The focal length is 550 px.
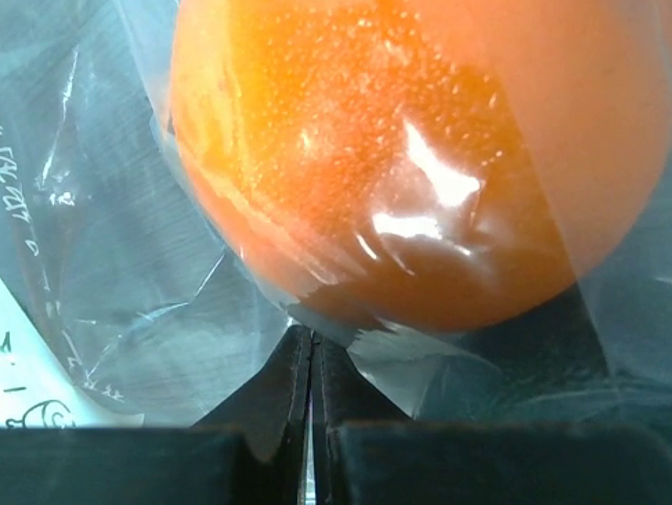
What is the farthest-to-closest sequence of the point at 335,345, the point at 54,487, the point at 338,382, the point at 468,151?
the point at 335,345 > the point at 338,382 > the point at 468,151 > the point at 54,487

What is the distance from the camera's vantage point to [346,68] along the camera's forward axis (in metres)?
0.080

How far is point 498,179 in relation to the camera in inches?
3.10

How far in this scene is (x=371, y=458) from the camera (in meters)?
0.033

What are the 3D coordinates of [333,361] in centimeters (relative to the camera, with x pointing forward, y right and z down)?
(11.2, 0.0, 2.3)

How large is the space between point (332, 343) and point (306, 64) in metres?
0.067

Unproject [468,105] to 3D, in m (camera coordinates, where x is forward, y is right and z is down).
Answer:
(0.076, 0.018, -0.020)

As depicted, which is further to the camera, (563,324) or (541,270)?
(563,324)

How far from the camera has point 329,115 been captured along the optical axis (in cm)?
8.2

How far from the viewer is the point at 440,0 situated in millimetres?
75

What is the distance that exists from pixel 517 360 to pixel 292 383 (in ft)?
0.166

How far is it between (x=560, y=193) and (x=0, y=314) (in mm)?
117

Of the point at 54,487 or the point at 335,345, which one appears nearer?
the point at 54,487

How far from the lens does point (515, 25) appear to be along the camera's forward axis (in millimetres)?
74

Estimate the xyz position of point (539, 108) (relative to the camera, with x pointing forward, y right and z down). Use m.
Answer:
(0.076, 0.028, -0.020)

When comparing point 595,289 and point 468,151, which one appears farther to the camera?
point 595,289

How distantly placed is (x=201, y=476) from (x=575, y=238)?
0.070m

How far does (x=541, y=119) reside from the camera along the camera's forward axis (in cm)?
7.6

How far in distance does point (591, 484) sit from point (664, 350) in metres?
0.089

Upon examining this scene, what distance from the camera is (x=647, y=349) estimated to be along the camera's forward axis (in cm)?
10.7

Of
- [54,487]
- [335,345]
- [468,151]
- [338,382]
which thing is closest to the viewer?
[54,487]

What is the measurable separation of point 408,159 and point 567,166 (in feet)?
0.073

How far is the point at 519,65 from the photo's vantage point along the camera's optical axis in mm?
74
